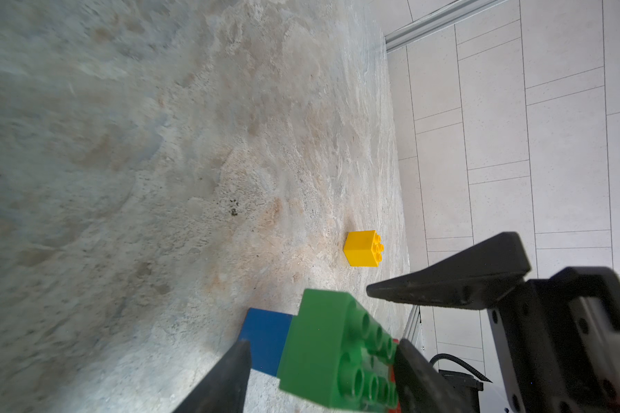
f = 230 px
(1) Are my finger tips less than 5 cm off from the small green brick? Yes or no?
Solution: yes
